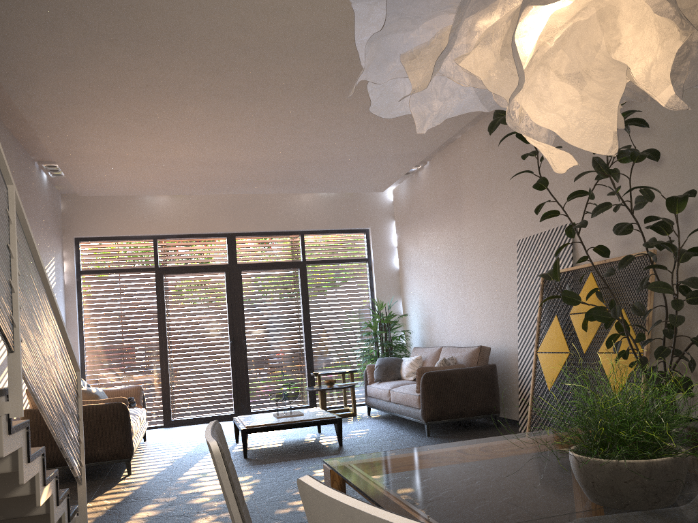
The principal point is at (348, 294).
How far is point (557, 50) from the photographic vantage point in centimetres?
118

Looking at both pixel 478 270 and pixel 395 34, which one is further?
pixel 478 270

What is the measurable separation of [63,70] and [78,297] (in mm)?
4748

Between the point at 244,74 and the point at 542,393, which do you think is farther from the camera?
the point at 542,393

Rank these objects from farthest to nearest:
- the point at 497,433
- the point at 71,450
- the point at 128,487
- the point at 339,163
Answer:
the point at 339,163
the point at 497,433
the point at 128,487
the point at 71,450

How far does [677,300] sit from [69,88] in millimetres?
4974

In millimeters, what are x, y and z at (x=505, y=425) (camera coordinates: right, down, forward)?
(1748, 1468, 6745)

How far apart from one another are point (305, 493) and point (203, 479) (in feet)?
15.3

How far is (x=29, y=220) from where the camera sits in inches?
271

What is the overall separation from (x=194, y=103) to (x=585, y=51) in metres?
5.05

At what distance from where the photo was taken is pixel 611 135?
1217mm

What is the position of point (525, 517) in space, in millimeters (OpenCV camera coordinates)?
(367, 463, 1251)

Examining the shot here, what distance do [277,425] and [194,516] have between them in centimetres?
210

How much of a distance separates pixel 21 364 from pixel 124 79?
3301mm

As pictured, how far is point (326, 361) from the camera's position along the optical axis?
32.1ft

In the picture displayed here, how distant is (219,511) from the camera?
13.6 feet

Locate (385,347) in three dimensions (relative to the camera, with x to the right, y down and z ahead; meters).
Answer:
(0.55, 0.81, 9.18)

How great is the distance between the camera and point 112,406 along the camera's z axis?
5638mm

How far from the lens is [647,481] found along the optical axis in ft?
3.98

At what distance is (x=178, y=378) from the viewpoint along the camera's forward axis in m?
9.18

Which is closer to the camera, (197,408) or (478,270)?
(478,270)

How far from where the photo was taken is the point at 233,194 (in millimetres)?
9481

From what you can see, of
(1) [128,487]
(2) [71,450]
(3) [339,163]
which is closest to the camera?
(2) [71,450]
